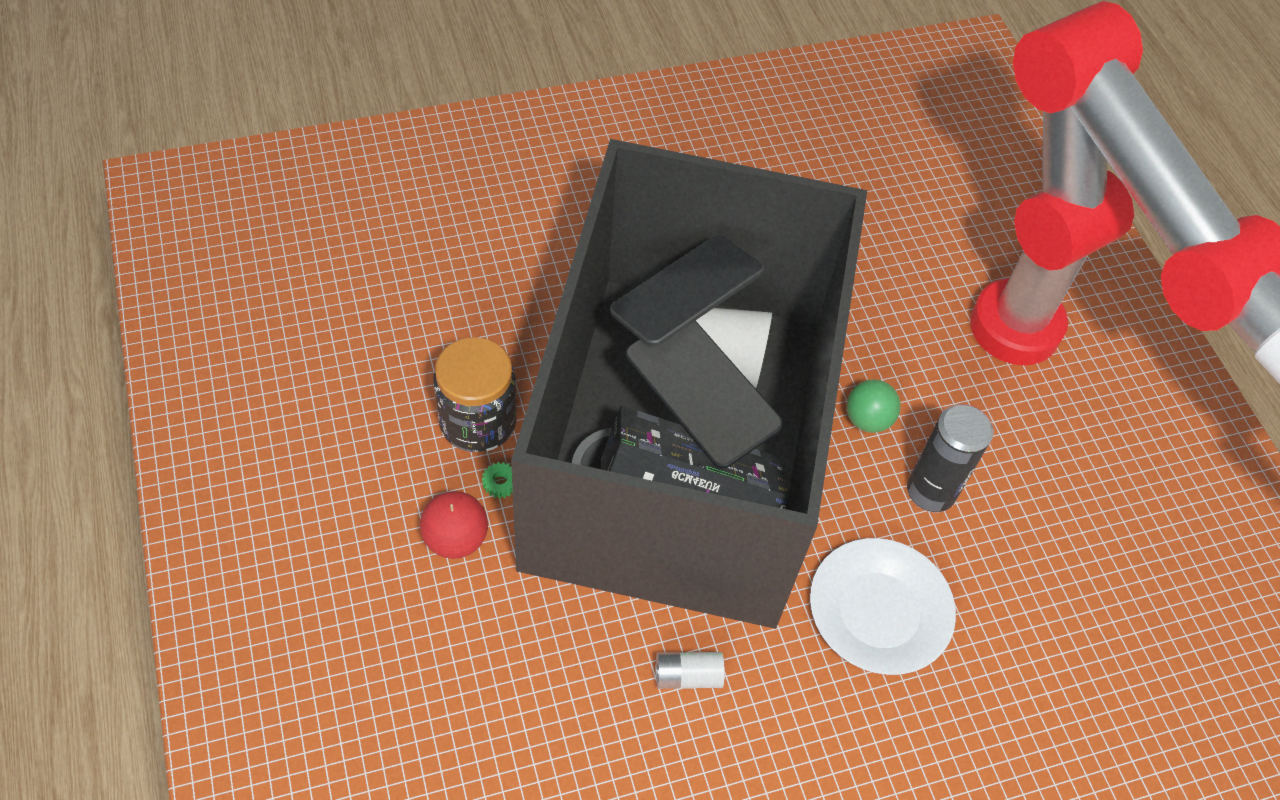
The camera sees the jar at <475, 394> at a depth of four feet.
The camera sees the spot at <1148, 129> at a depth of four feet.
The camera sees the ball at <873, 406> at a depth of four feet.
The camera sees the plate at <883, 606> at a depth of four feet.
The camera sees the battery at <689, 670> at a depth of four feet.
